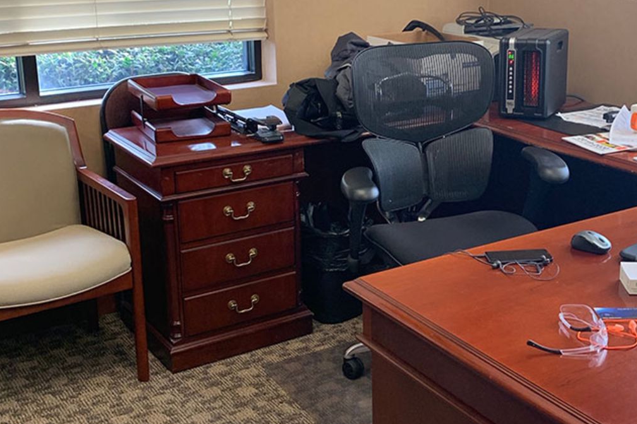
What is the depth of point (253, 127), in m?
3.107
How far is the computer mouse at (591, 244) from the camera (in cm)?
194.7
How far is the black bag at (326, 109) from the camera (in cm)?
322.7
